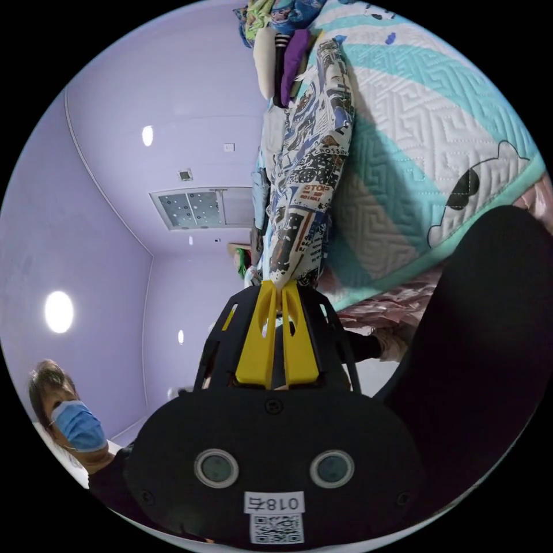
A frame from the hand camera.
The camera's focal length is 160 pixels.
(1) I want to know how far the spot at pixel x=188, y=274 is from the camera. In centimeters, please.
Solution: 290.3 cm
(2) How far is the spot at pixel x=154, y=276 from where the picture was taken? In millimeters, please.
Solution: 2758 mm
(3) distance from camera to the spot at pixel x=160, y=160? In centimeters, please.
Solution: 119.4 cm
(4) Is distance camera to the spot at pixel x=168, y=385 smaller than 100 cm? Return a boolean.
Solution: False
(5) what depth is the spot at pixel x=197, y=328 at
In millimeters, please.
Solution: 2603 mm
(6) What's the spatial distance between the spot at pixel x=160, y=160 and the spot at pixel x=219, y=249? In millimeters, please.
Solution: 1987 mm
